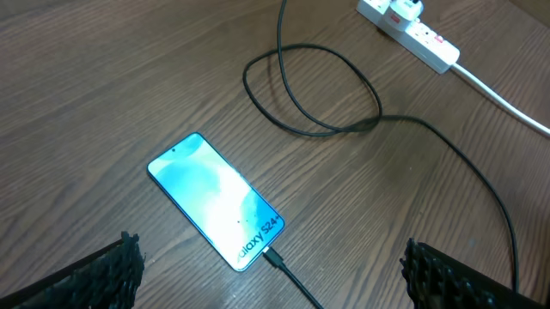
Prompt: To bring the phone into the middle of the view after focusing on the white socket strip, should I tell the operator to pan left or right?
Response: Left.

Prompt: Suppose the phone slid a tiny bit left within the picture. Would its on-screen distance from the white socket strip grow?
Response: Yes.

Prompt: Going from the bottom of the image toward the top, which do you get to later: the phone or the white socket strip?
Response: The white socket strip.

